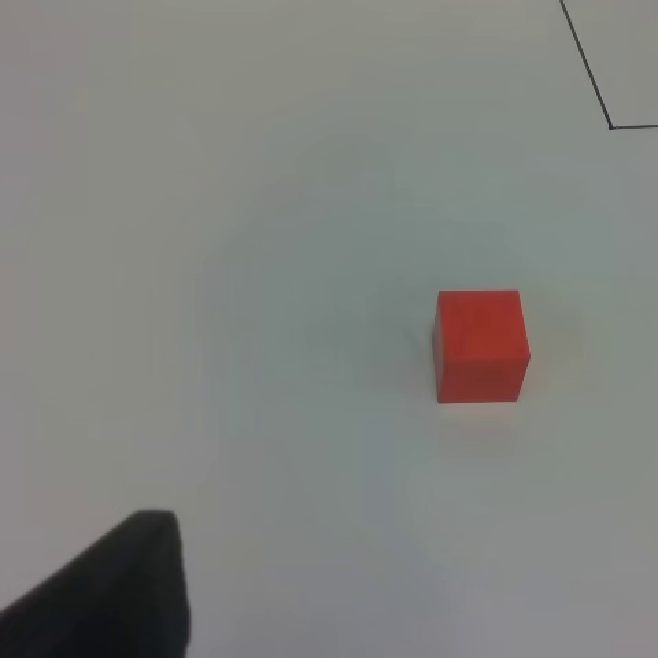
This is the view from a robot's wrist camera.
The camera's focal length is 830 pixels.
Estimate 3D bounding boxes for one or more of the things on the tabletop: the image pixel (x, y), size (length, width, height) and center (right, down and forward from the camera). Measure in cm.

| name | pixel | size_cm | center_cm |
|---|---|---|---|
| red cube | [481, 352] | [4.1, 3.8, 3.9] | [6.9, 1.1, 38.7] |

